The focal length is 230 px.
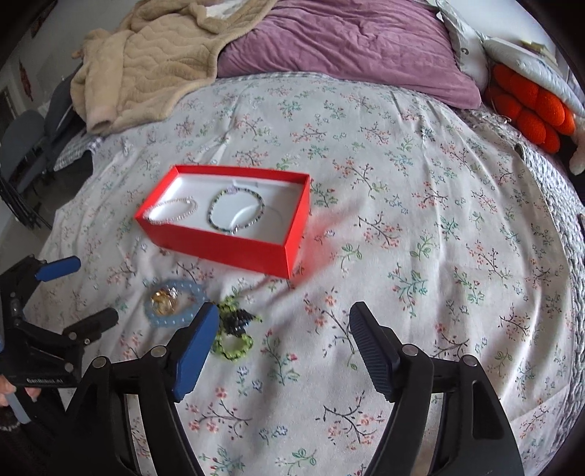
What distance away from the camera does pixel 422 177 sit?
27.1 cm

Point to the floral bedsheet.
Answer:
(421, 256)

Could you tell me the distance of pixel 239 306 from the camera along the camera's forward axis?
21.0cm

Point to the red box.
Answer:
(234, 234)

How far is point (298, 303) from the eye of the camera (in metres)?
0.202

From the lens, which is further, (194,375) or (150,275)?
(150,275)

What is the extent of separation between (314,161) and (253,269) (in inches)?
7.15

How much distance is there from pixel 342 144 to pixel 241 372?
336 millimetres

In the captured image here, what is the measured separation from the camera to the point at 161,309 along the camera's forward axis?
210mm

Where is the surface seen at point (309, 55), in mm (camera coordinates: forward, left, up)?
(447, -63, 529)

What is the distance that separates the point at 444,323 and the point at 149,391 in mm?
233

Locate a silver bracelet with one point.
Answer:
(174, 211)

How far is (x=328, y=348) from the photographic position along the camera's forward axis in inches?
7.00

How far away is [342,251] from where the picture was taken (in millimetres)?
222

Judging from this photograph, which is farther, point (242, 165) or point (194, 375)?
point (242, 165)

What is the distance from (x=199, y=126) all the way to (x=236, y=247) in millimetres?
344

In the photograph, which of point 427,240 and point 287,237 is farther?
point 427,240

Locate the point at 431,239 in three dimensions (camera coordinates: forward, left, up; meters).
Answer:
(0.221, -0.168, 0.009)

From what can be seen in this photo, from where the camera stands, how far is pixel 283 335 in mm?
190

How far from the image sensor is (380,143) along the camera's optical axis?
1.041 feet

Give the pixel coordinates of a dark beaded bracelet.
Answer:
[237,212]
